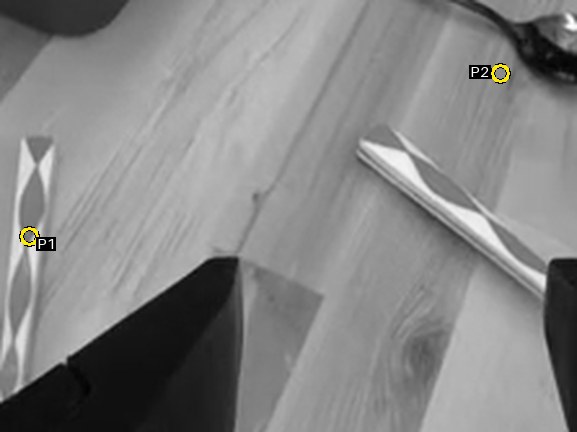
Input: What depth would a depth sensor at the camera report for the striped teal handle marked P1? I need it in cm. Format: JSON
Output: {"result_cm": 27}
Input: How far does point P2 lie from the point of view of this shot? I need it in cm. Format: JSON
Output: {"result_cm": 34}
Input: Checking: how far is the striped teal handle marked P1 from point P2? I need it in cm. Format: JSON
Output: {"result_cm": 19}
